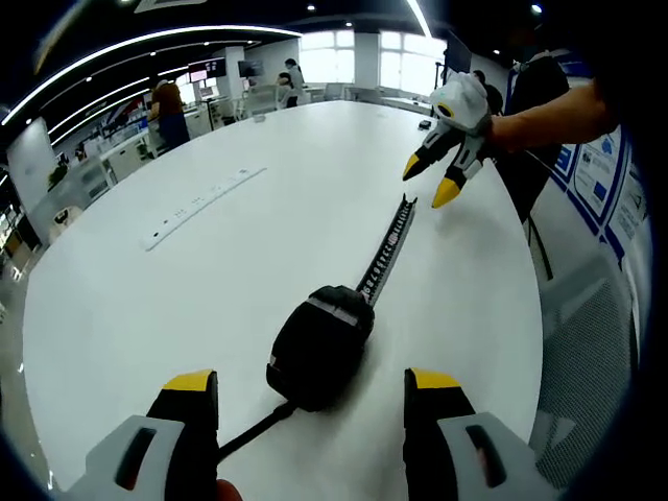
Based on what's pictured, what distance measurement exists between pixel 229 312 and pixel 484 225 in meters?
0.42

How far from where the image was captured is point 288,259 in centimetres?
25.8

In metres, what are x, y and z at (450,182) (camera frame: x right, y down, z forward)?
(0.175, -0.118, 0.256)

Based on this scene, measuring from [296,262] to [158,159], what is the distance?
841 millimetres

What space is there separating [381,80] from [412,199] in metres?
5.51

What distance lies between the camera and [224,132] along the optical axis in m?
0.75

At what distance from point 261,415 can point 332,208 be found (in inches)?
11.21

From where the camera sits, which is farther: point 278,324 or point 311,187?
point 311,187

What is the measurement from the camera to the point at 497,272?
246 mm

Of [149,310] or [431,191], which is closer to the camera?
[149,310]

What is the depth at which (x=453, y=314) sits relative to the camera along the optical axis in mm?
207

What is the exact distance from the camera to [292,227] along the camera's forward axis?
298mm

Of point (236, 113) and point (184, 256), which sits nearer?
point (184, 256)

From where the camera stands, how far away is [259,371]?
0.17 m

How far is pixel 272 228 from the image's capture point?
29.7 cm

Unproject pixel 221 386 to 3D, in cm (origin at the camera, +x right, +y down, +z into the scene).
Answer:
(-8.9, 10.4, 15.9)

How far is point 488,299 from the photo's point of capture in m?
0.22

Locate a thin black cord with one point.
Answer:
(254, 431)
